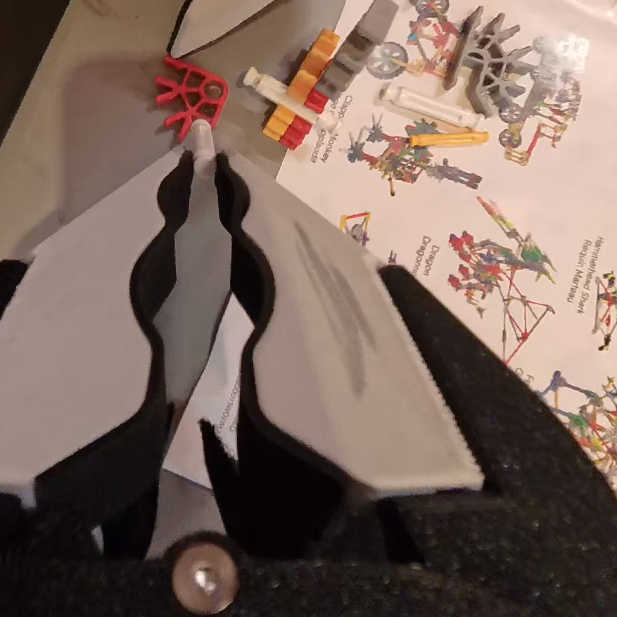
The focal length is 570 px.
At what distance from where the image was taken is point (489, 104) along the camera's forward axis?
192 millimetres

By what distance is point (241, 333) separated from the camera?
18.4cm

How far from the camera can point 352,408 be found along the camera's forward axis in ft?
0.25

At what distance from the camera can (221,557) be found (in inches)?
2.30

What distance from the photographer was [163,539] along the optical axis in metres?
0.18

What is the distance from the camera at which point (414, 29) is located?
19.1cm
